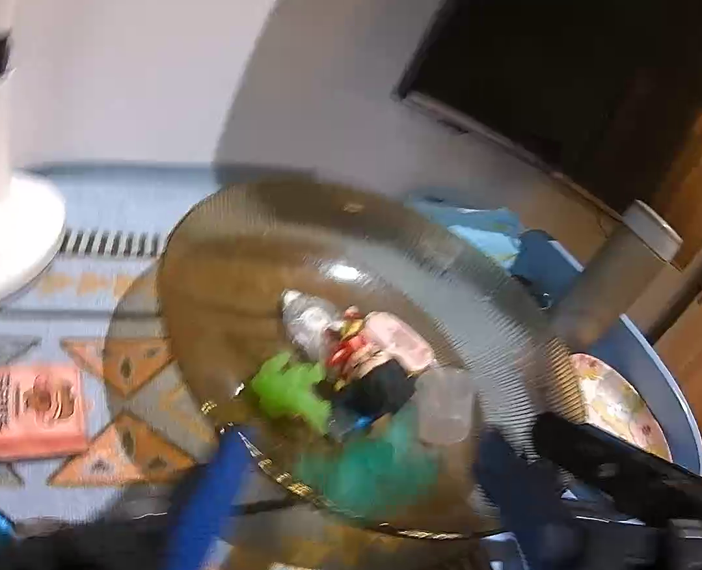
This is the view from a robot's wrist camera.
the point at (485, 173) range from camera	0.480 meters
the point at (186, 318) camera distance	0.188 meters
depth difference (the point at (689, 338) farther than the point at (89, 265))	1.049 meters
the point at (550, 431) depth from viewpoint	0.130 meters
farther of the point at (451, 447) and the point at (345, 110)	The point at (345, 110)
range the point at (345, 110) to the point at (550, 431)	0.334 meters
